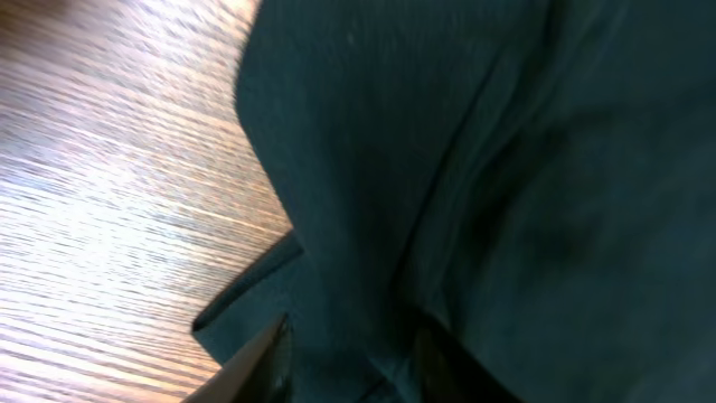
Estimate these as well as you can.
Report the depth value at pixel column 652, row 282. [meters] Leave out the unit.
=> 0.157
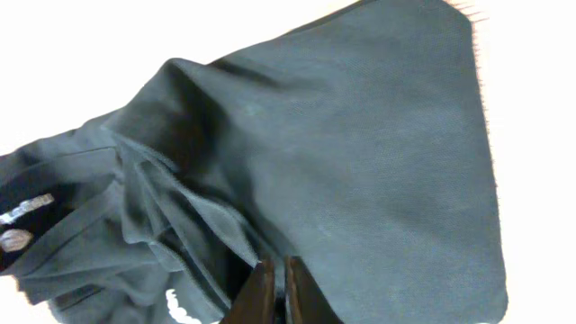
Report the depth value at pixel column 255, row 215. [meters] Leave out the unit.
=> 0.179
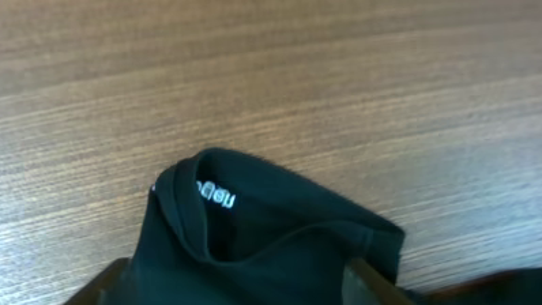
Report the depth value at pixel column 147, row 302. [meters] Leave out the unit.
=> 0.226
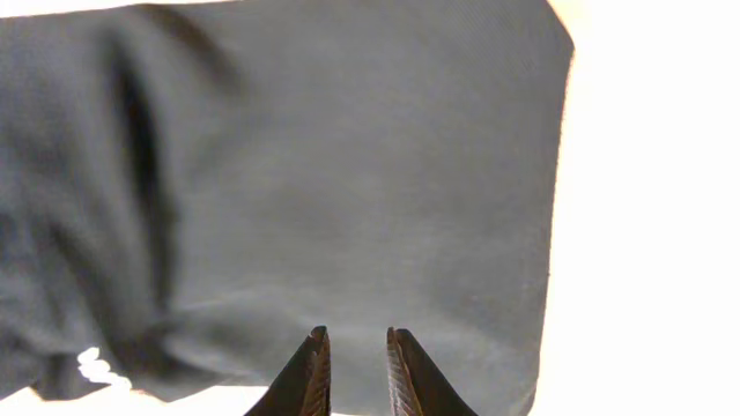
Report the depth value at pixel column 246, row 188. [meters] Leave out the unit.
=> 0.167
